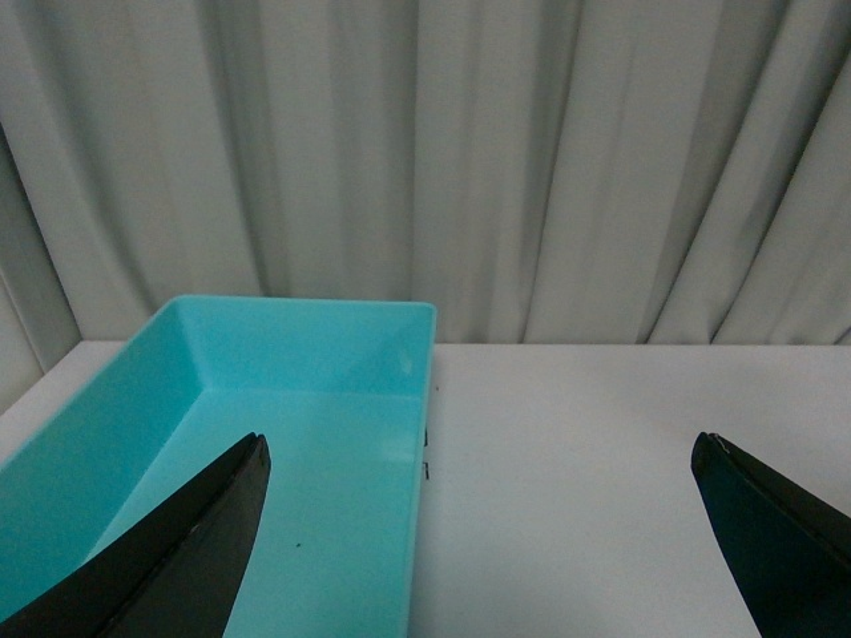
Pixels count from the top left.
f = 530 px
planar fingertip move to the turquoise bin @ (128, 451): 0.24 m left / 0.22 m down
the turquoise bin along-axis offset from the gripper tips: 0.23 m
